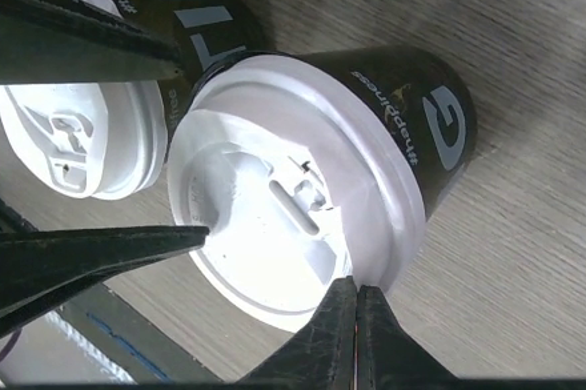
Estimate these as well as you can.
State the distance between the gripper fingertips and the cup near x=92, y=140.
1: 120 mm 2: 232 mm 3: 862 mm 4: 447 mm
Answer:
1
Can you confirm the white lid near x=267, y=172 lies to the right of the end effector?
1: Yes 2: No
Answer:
2
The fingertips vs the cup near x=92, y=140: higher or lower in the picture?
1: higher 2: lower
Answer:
2
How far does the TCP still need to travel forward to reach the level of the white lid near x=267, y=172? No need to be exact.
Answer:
26 mm
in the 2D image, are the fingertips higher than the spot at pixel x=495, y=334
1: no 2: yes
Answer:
2
